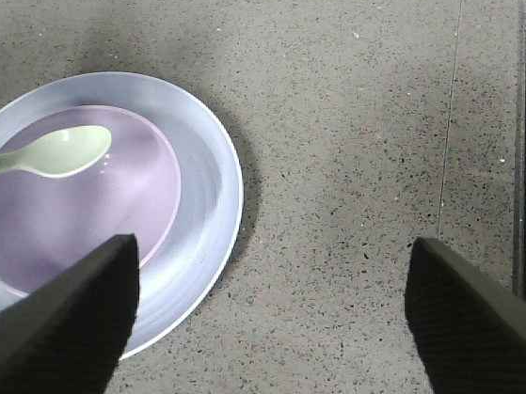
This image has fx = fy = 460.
How far is it, along the gripper's heading, from the fingertips to the plate seen at 184,267? A rough figure will do. Write numbers in words.

seventeen centimetres

How far is it, along the gripper's heading, from the fingertips to the bowl seen at 56,219? A rough figure will do. Write numbers in words.

nineteen centimetres

How far is it, along the gripper's heading, from the fingertips to the spoon? A rough figure will do. Write numbers in words.

twenty-two centimetres

Do I correct left or right to get aligned with the bowl seen at 56,219?

left

Camera view: the spoon left or right of the gripper?

left

